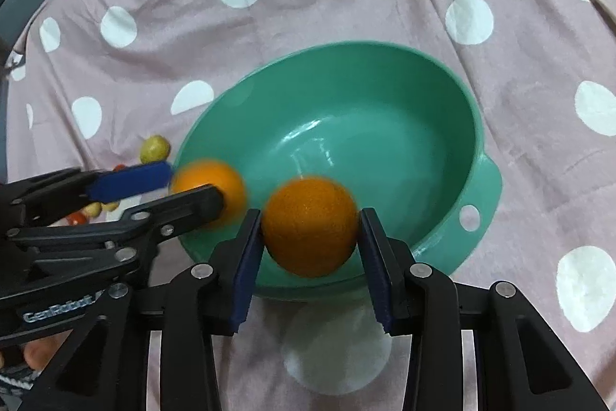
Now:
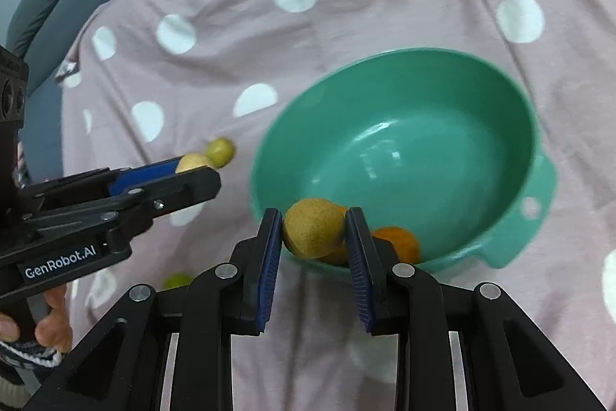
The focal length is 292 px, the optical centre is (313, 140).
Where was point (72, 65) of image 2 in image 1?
[18, 57]
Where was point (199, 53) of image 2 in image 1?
[139, 48]
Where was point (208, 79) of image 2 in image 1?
[147, 74]
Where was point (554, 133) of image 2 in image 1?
[501, 134]
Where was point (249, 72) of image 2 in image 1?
[189, 68]
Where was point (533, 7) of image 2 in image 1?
[483, 10]
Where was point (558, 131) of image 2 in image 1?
[505, 132]
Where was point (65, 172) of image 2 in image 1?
[9, 170]
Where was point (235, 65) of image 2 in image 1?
[174, 60]
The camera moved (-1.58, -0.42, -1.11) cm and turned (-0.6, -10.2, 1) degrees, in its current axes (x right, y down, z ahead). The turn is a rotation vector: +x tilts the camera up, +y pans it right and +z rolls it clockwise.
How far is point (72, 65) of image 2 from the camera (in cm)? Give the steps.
Match in image 1: (18, 57)
Lens distortion: too large to triangulate
Depth ≈ 50.2 cm
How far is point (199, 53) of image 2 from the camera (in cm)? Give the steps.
Match in image 1: (139, 48)
Lens distortion: too large to triangulate
Depth ≈ 42.2 cm
